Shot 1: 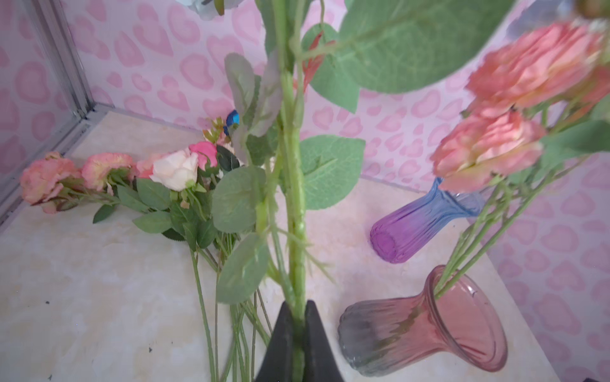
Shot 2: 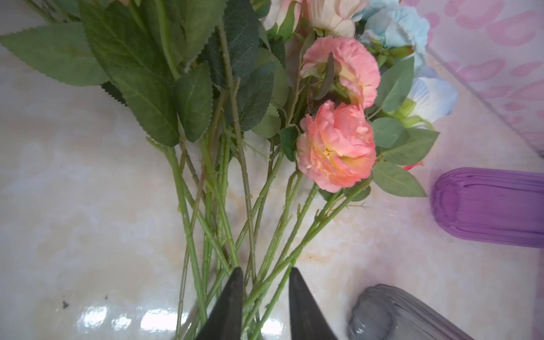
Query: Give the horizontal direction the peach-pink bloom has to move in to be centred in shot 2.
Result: left
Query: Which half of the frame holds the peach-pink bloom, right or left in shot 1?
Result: left
